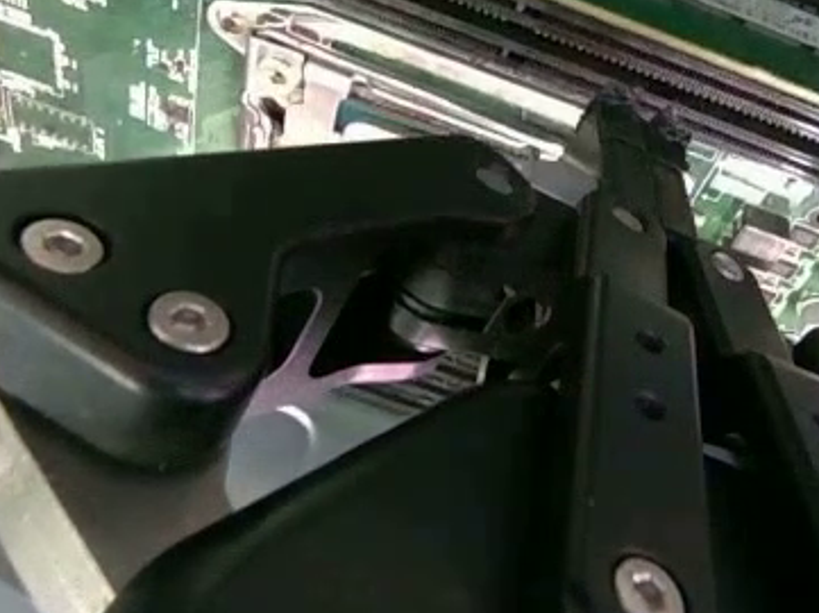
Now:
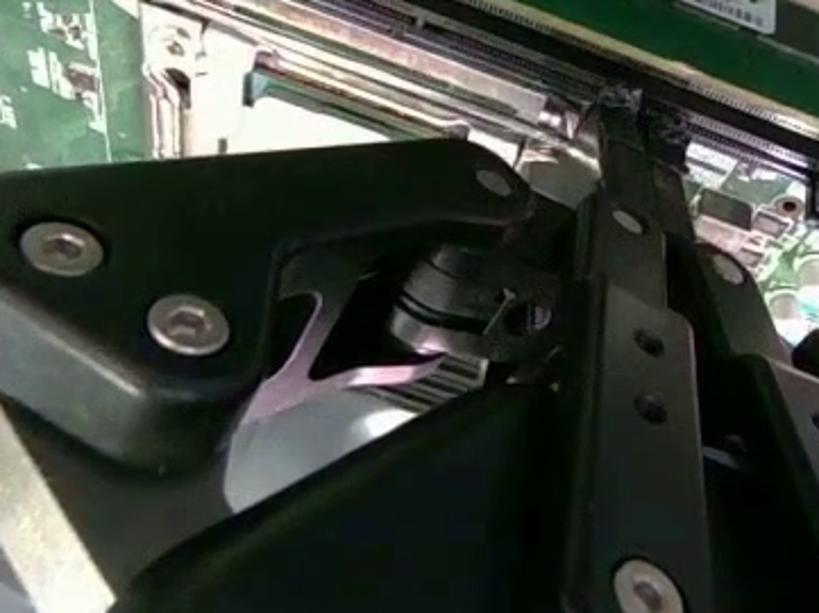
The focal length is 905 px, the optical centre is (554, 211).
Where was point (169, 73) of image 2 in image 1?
[264, 103]
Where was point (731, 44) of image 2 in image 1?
[791, 57]
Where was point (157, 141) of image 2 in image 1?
hidden
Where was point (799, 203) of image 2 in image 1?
out of view
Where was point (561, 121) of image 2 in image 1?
hidden
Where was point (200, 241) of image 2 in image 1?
on the gripper
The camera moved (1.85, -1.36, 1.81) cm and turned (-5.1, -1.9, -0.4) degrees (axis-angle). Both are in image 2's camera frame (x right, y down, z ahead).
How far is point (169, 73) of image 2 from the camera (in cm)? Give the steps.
Match in image 1: (264, 103)
Lens distortion: small
With the camera's turn undone = (264, 103) rotated by (5.1, 1.9, 0.4) degrees = (294, 20)
Parallax in x = 294 − 169 = 125 px
Pixels from centre = 294 − 554 = -260 px
Depth = (focal length × move right − pixels from centre × move ahead) / parallax = (905 × 1.85 − (-260) × 1.81) / 125 = (1674.25 − (-470.6)) / 125 = 2144.85 / 125 = 17.2 cm
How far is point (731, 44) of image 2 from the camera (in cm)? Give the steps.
Match in image 1: (791, 57)
Lens distortion: small
With the camera's turn undone = (791, 57) rotated by (5.1, 1.9, 0.4) degrees = (830, -27)
Parallax in x = 830 − 731 = 99 px
Pixels from centre = 830 − 554 = 276 px
Depth = (focal length × move right − pixels from centre × move ahead) / parallax = (905 × 1.85 − 276 × 1.81) / 99 = (1674.25 − 499.56) / 99 = 1174.69 / 99 = 11.9 cm
